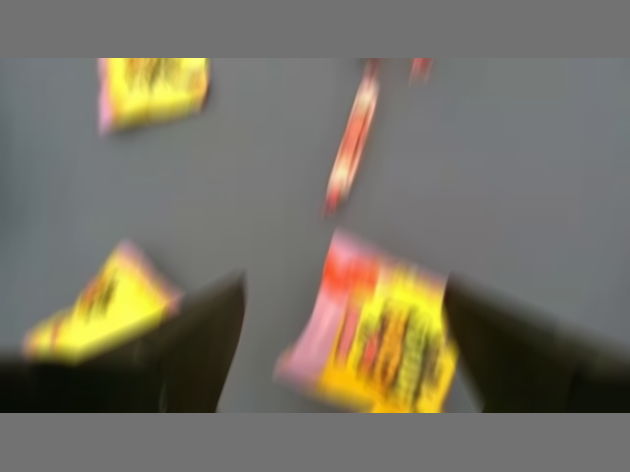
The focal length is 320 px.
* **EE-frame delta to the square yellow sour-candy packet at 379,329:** right by 17 mm, then down by 31 mm, then forward by 21 mm
